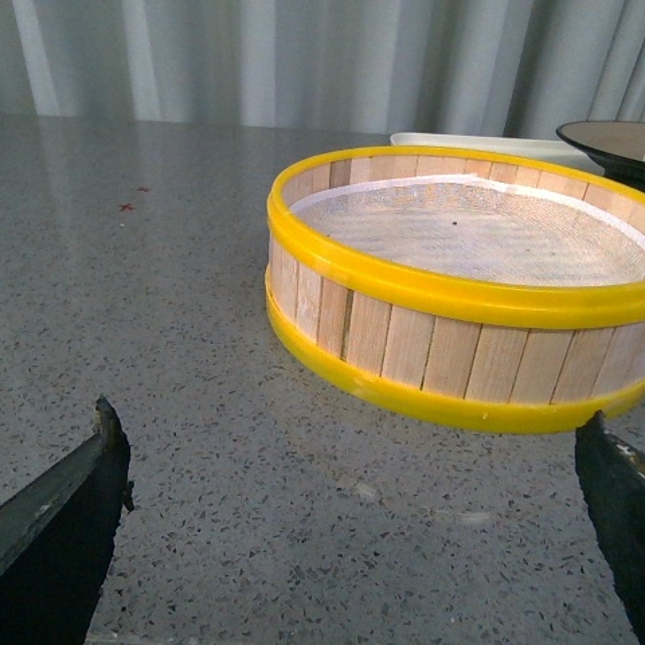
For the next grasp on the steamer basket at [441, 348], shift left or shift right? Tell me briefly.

From what I can see, right.

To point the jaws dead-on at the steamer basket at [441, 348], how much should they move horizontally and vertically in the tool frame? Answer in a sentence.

Move 4.7 centimetres right and 4.2 centimetres down.

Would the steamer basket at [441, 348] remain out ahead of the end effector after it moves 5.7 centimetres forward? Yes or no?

yes

